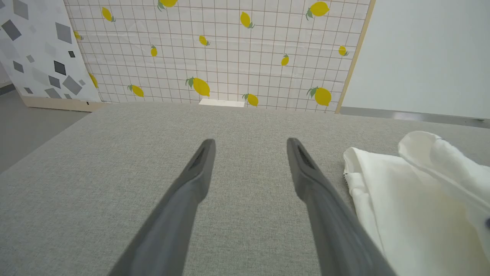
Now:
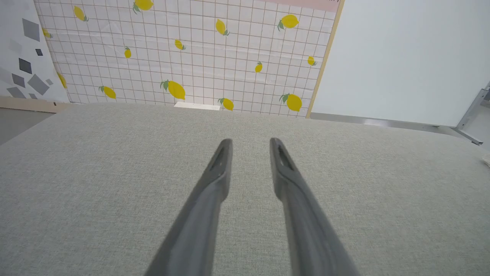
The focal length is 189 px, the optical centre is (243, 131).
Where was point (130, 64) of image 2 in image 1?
[156, 62]
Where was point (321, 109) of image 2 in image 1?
[352, 102]
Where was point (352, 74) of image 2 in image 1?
[387, 64]
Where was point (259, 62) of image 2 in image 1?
[286, 54]
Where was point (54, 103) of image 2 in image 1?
[87, 103]
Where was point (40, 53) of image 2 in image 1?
[73, 55]
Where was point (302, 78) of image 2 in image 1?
[332, 70]
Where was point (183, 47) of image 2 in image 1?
[208, 43]
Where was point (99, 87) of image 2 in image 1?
[128, 86]
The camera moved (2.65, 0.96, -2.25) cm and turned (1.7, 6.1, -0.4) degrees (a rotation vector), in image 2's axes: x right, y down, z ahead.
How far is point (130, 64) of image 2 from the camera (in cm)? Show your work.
Match in image 1: (156, 62)
Lens distortion: small
Corrected for the turn = (156, 62) rotated by (-1.7, -6.1, 0.4) degrees = (132, 64)
Parallax in x = 132 - 130 = 2 px, too small to triangulate
Depth by eye: about 88.0 cm
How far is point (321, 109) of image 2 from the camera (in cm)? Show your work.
Match in image 1: (352, 102)
Lens distortion: small
Corrected for the turn = (352, 102) rotated by (-1.7, -6.1, 0.4) degrees = (326, 110)
Parallax in x = 326 - 321 = 5 px, too small to triangulate
Depth by eye: about 120.1 cm
